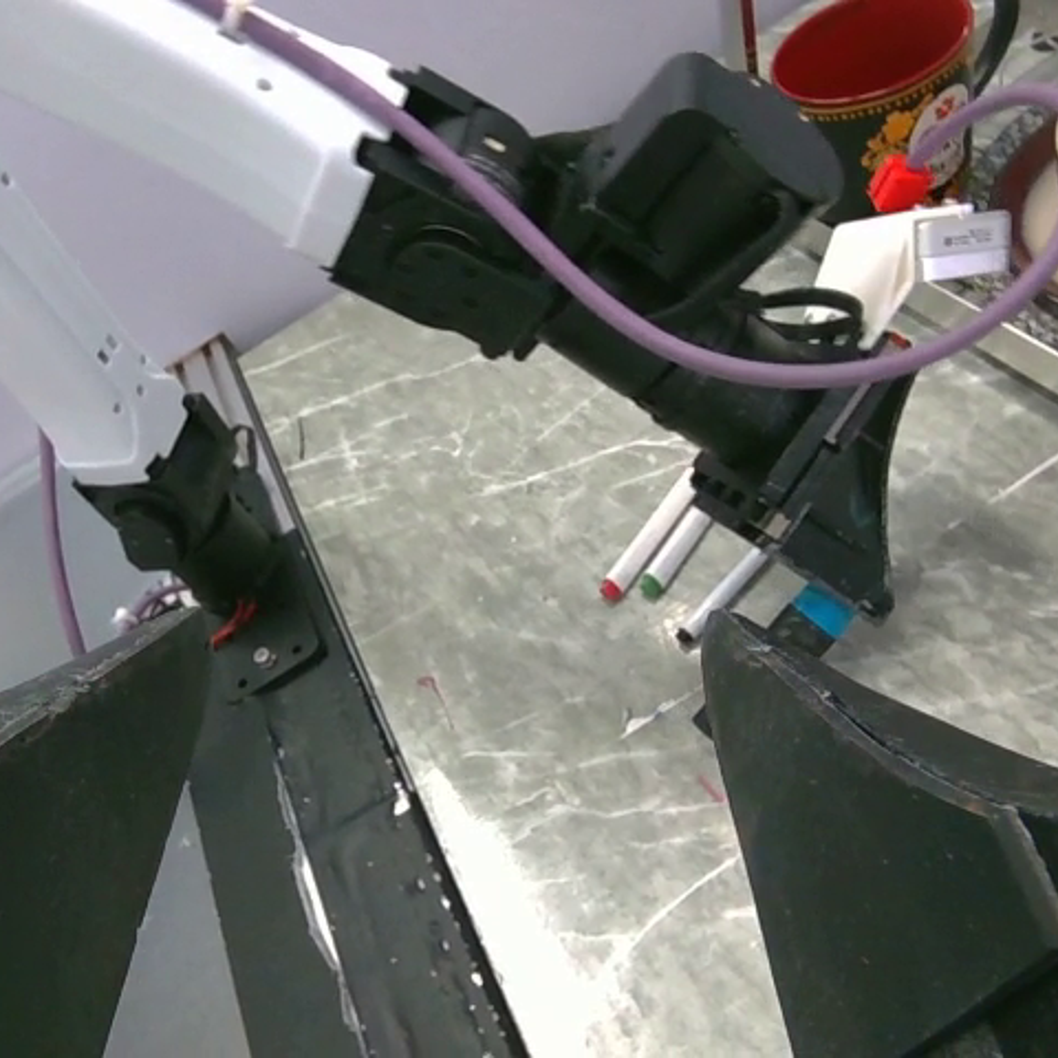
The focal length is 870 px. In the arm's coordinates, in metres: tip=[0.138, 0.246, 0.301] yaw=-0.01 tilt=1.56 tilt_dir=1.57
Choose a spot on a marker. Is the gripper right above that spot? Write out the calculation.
Marker: at (673, 508)
Where the gripper would land: (730, 983)
Gap right in the picture ≈ 0.011 m, after correcting for the viewing angle (in raw pixels, the point is left of the landing spot)
Gap up in the picture ≈ 0.246 m
Picture right, in the arm's axes = (cos(yaw), sin(yaw)) = (cos(-0.01), sin(-0.01)) = (1.000, -0.010)
Picture up, in the arm's axes = (-sin(yaw), cos(yaw)) = (0.010, 1.000)
Move = gap right · picture right + gap up · picture up = 0.011 · (1.000, -0.010) + 0.246 · (0.010, 1.000) = (0.013, 0.246) m
New position = tip + move = (0.138, 0.246) + (0.013, 0.246) = (0.151, 0.492) m
Distance to move = √(0.013² + 0.246²) = 0.246 m
Lined up (within 0.02 m)? 0.246 ≥ 0.02, so no
